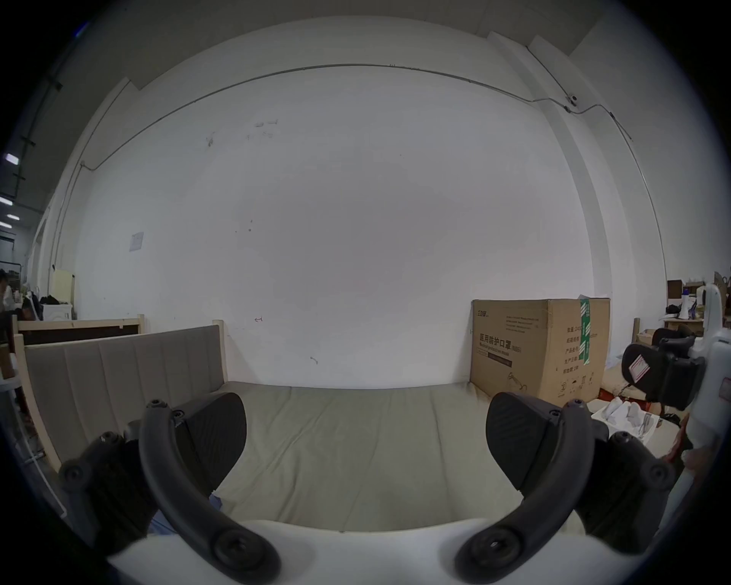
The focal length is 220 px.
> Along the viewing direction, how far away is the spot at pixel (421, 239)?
121 cm
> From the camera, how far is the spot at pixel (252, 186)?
120 cm
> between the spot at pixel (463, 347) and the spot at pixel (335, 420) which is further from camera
The spot at pixel (463, 347)
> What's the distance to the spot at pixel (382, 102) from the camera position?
125 cm
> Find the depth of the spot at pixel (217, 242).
118 cm
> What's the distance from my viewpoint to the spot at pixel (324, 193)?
121 cm
